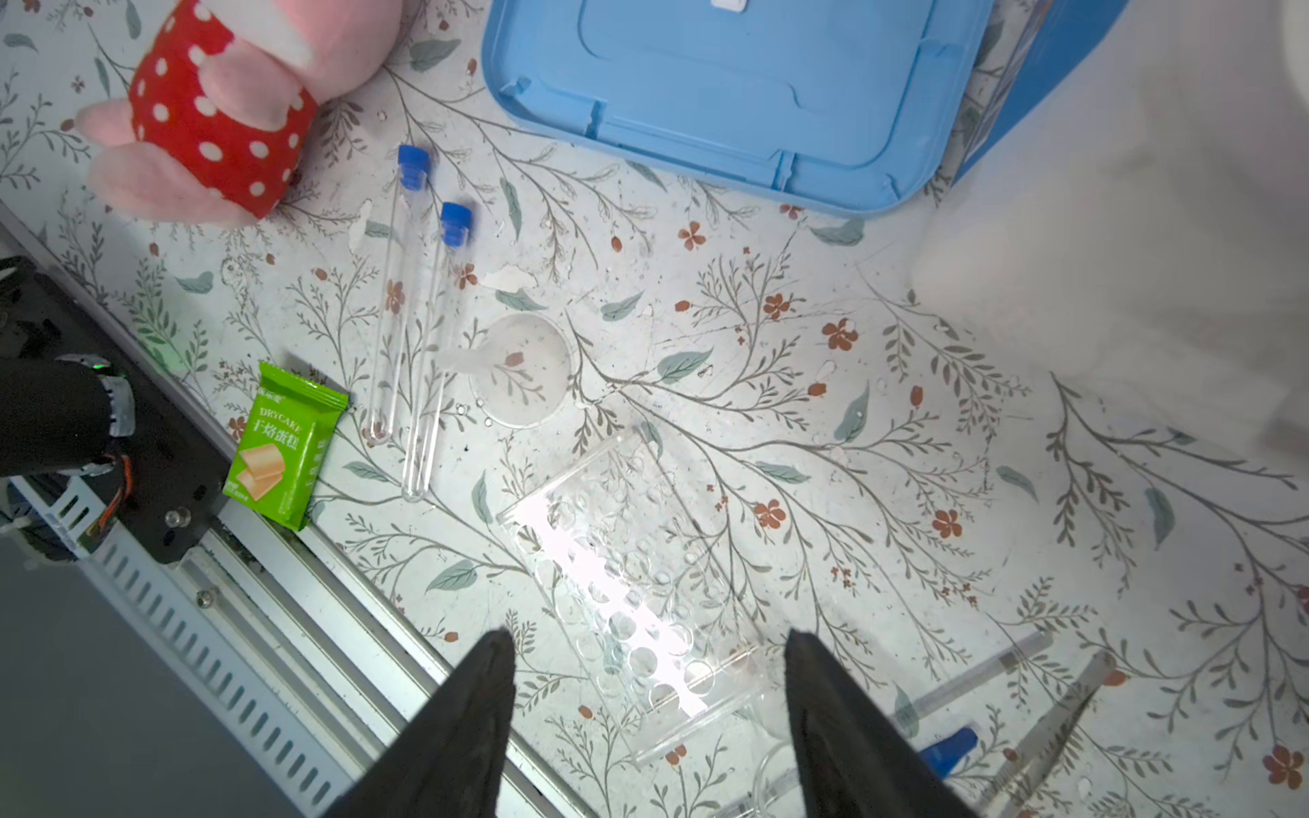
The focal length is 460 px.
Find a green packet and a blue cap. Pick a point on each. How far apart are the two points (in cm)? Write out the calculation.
Green packet: pixel (297, 410), depth ≈ 26.3 cm
Blue cap: pixel (416, 160), depth ≈ 25.8 cm
Gap across the image ≈ 15.0 cm
Depth gap = 26.3 - 25.8 = 0.5 cm
Total distance = √(gap across the image² + depth gap²) = √(15.0² + 0.5²) = 15.0 cm
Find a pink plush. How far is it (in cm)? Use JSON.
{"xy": [238, 72], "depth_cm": 20.2}
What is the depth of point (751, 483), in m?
0.24
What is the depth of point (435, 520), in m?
0.27
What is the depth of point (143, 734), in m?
0.29
